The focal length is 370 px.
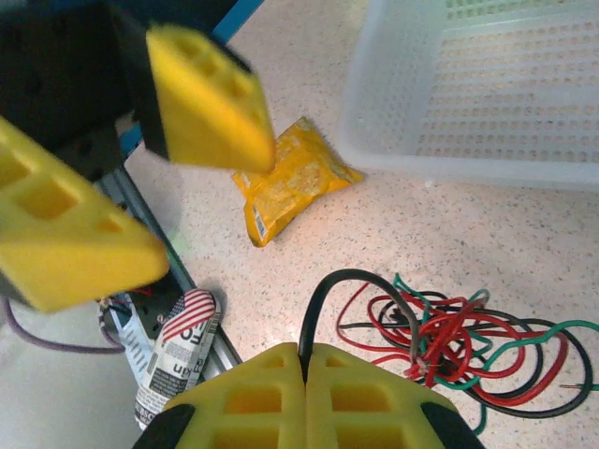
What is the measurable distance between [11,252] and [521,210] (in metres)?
0.366

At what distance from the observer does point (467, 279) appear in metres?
0.334

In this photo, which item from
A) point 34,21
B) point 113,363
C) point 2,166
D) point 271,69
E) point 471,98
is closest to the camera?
point 2,166

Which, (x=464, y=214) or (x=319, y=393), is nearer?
(x=319, y=393)

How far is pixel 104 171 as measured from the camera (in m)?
0.162

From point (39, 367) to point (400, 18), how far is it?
2.305 feet

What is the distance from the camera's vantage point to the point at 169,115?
0.148 m

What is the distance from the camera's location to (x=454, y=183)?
1.208 ft

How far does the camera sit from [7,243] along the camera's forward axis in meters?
0.079

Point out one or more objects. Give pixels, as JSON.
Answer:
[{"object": "black cable", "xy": [308, 319]}]

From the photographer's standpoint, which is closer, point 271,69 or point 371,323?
point 371,323

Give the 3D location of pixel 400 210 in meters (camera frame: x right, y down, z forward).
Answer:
(0.104, -0.019, 0.386)

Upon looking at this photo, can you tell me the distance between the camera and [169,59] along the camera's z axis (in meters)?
0.129

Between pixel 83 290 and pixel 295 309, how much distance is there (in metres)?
0.321

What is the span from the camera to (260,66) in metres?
0.569

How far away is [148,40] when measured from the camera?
12.9 centimetres

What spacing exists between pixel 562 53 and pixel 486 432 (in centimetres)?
35.8

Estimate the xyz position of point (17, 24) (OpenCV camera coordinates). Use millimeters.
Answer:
(-86, -62, 110)
